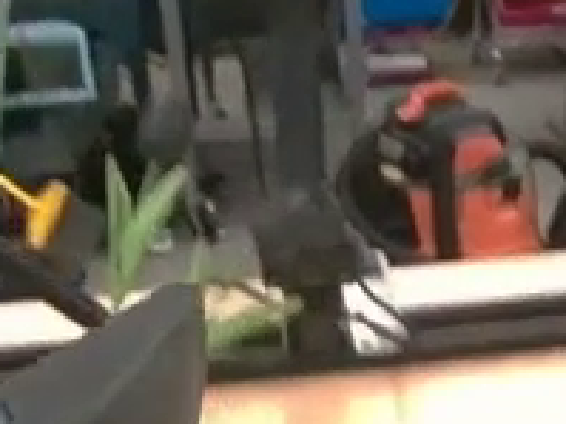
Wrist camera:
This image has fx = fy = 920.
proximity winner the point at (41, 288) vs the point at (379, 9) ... The point at (41, 288)
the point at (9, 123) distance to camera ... 116.5 inches
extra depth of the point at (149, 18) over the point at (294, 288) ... 80.9 inches
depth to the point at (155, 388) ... 3.3 inches
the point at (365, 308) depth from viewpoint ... 34.7 inches
